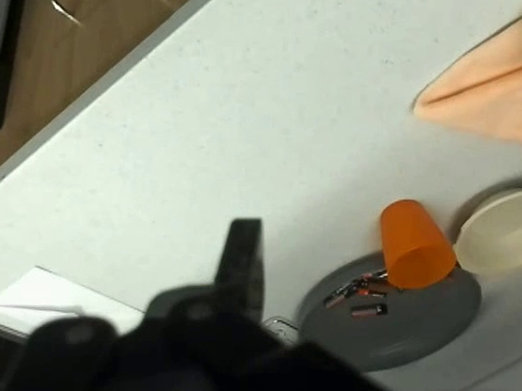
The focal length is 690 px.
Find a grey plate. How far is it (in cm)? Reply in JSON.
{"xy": [391, 334], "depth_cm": 94.5}
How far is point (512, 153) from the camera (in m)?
0.795
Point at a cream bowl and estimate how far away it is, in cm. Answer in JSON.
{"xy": [519, 229], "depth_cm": 85.9}
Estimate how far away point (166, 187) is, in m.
0.726
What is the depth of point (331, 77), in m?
0.674
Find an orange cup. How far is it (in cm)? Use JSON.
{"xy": [411, 240], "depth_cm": 77.9}
